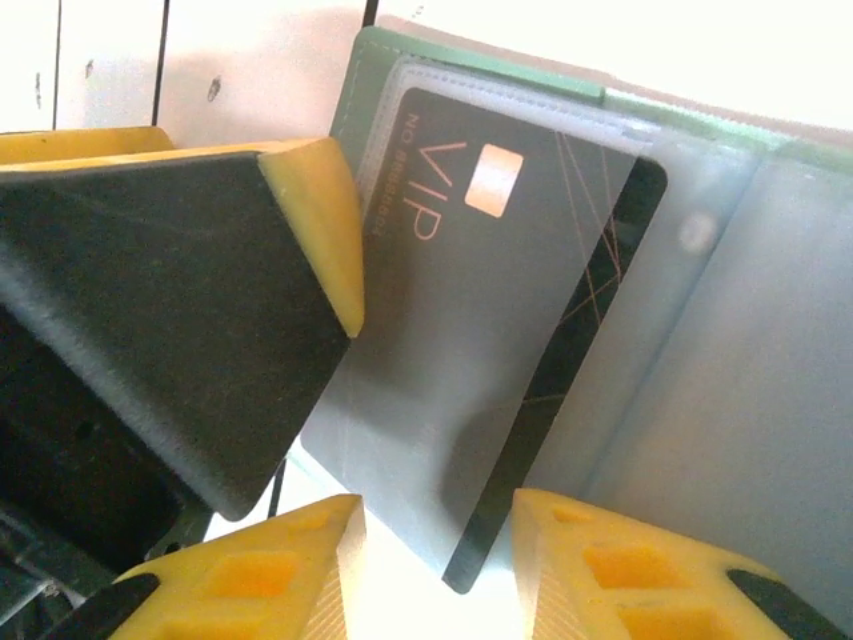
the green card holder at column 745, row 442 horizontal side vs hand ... Right.
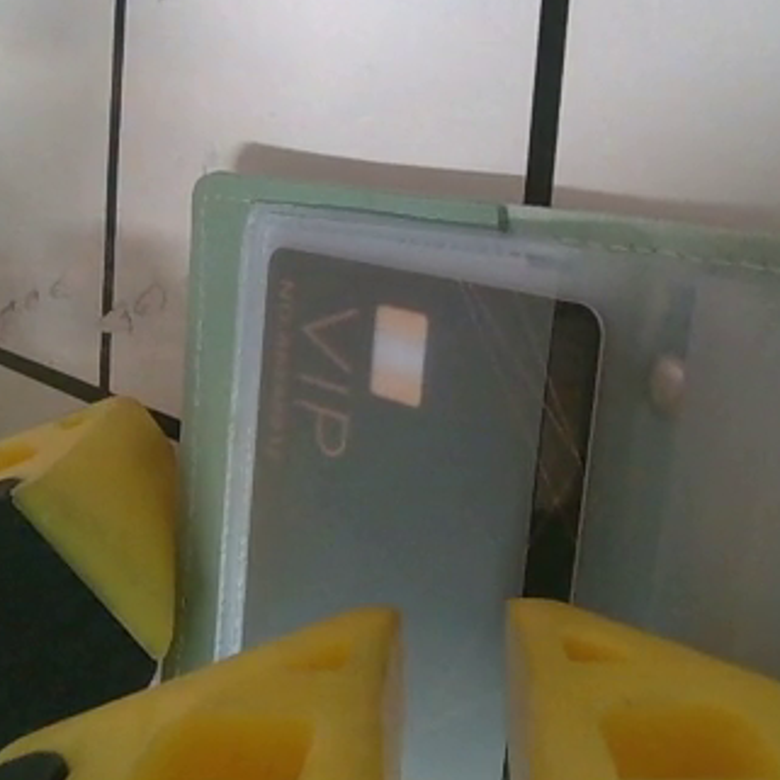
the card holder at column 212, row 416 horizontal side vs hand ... Left.
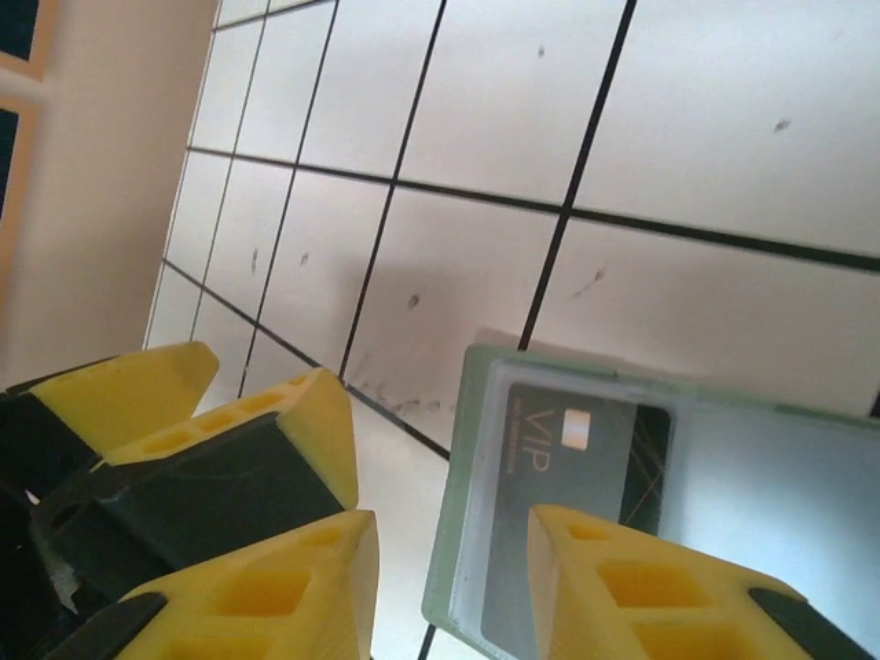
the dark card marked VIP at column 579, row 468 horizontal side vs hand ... Right.
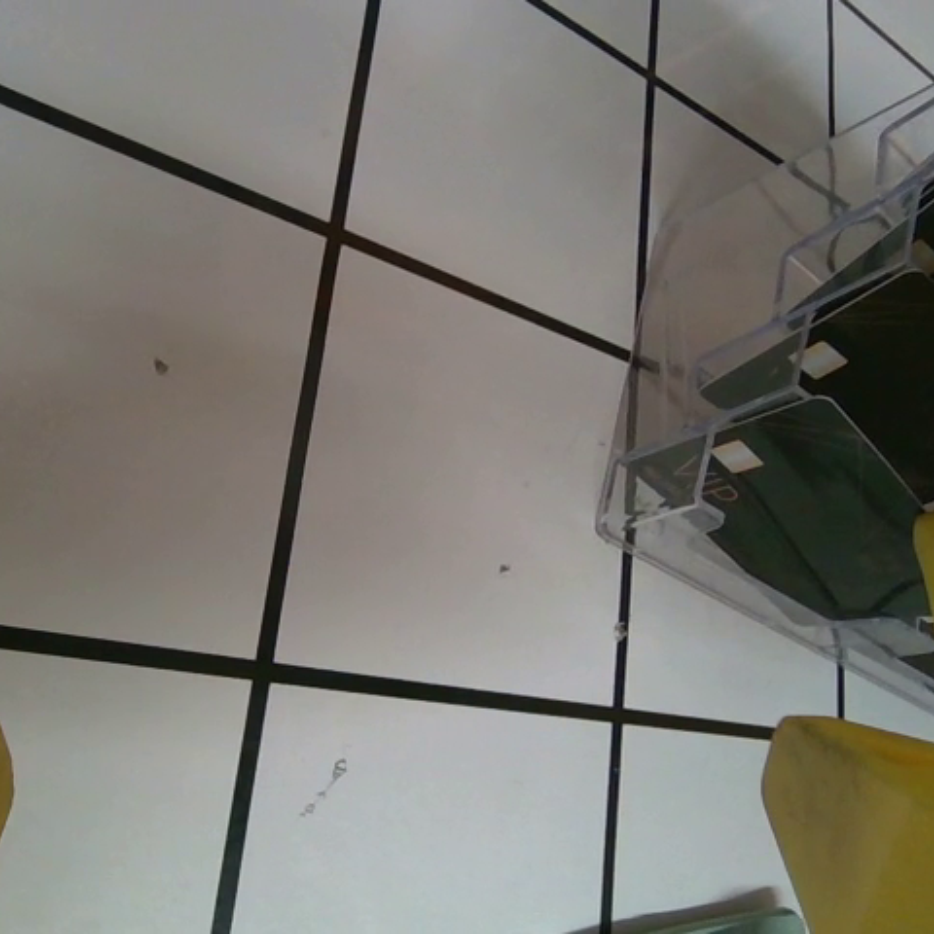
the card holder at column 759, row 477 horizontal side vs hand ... Right.
